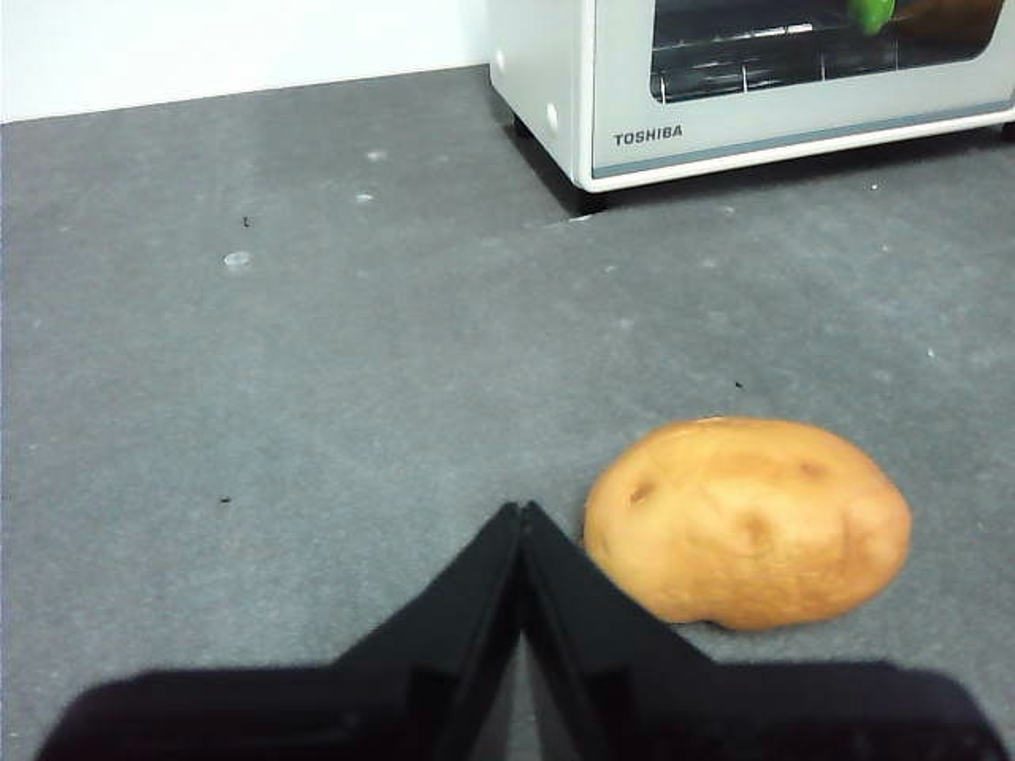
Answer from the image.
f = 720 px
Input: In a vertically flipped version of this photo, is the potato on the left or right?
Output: right
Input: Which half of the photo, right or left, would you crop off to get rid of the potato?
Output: right
